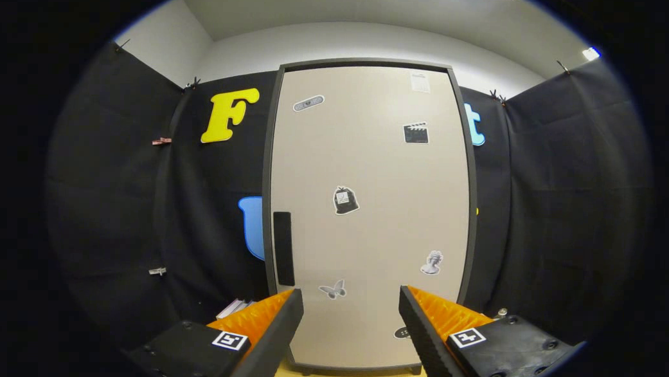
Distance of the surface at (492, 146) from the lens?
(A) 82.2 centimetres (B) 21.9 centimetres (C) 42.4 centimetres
(A) 82.2 centimetres
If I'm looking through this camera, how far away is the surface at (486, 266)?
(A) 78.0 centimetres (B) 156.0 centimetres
(A) 78.0 centimetres
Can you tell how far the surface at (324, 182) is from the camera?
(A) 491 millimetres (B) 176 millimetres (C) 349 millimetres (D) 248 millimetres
(C) 349 millimetres
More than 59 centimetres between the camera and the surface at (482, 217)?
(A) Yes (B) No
(A) Yes
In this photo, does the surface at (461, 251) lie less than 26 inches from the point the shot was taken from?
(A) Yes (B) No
(A) Yes
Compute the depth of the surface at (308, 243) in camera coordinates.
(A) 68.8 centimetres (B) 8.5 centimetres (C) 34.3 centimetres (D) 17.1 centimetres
(C) 34.3 centimetres
